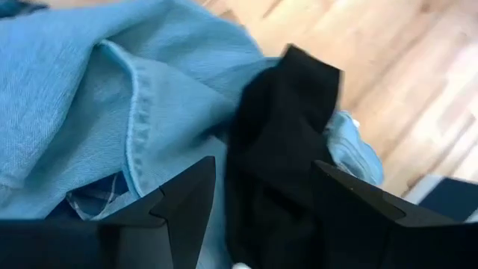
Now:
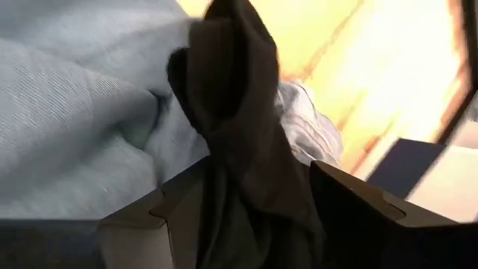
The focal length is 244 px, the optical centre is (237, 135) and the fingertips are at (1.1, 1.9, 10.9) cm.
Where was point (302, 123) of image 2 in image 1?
[348, 145]
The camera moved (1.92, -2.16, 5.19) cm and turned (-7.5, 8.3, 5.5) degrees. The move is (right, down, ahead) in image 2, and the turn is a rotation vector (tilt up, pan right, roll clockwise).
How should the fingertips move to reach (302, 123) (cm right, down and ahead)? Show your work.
Match in image 1: (348, 145)
Lens distortion: small
Corrected for the turn = (348, 145) rotated by (7.5, -8.3, -5.5) degrees = (307, 105)
Parallax in y = 105 - 123 = -18 px
Pixels from centre = 105 - 135 = -30 px
Depth = (focal length * move down - pixels from centre * move ahead) / parallax = (244 * (-2.16) - (-30) * 5.19) / (-18) = (-527.04 - (-155.7)) / (-18) = -371.34 / (-18) = 20.6 cm
Right of the camera = (x - centre x) * depth / focal length = (302 - 237) * 20.6 / 244 = 5.5 cm
Down from the camera = (y - centre y) * depth / focal length = (123 - 135) * 20.6 / 244 = -1.0 cm
From the fingertips = (right, down, depth) - fingertips = (5.5, -1.0, 20.6) - (1.1, 1.9, 10.9) = (4.4, -2.9, 9.7) cm
Between the fingers? no
